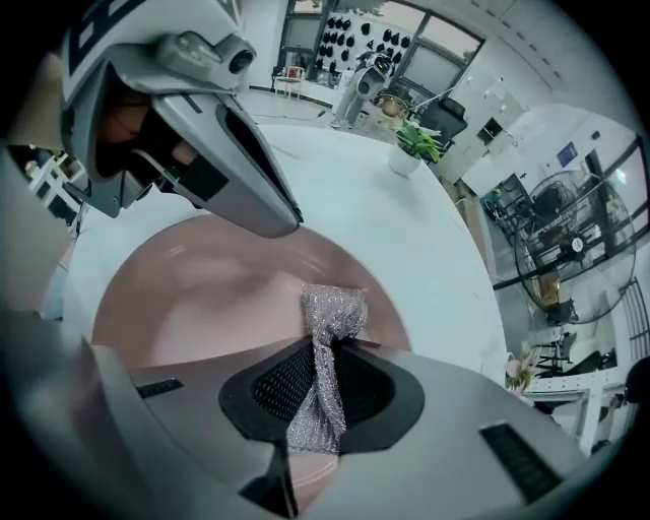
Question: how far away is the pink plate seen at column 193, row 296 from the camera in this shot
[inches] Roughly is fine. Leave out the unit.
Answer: 4

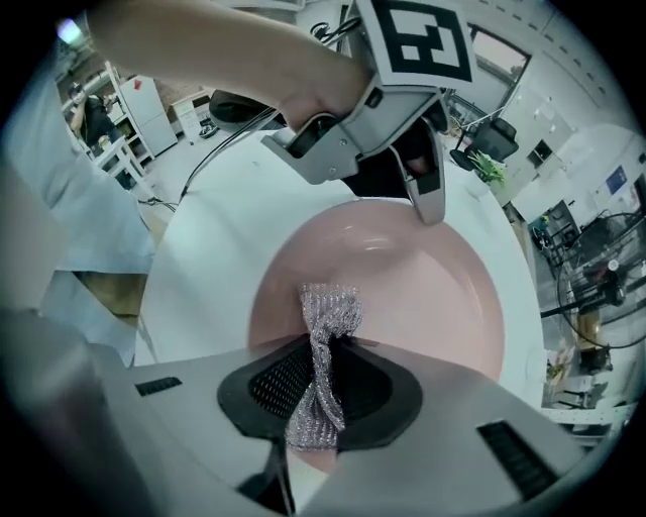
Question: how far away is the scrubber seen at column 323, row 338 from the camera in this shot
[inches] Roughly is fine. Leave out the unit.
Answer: 4

